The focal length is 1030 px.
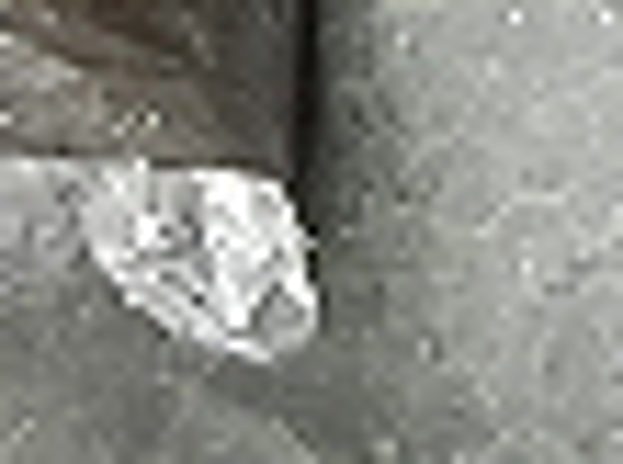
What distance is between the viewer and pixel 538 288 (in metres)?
0.410

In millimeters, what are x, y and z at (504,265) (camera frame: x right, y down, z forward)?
(79, 14, 420)

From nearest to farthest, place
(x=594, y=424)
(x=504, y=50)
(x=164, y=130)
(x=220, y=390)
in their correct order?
(x=164, y=130), (x=594, y=424), (x=504, y=50), (x=220, y=390)

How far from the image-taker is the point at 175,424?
0.528 metres

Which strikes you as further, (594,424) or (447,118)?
(447,118)

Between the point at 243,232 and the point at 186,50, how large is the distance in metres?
0.070

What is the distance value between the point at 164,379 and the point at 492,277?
7.68 inches

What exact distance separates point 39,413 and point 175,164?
11.33 inches

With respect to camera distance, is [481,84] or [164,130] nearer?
[164,130]

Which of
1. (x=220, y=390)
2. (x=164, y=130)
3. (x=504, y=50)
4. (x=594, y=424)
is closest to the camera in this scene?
(x=164, y=130)

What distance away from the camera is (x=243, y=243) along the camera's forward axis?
362mm

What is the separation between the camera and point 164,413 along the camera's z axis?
533 mm

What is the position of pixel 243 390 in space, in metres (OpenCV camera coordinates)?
(-0.032, 0.076, 0.502)

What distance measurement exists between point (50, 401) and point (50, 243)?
0.640ft

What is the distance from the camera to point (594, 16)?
0.402 m

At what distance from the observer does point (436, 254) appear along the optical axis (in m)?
0.440

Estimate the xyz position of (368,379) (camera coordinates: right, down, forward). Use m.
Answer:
(0.025, 0.064, 0.457)

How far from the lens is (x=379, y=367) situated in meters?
0.454

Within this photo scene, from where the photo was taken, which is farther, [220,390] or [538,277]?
[220,390]

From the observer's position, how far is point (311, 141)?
0.487 m

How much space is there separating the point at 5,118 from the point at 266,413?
0.205 meters

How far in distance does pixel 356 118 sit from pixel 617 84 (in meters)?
0.125

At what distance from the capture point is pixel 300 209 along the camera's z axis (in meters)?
0.488
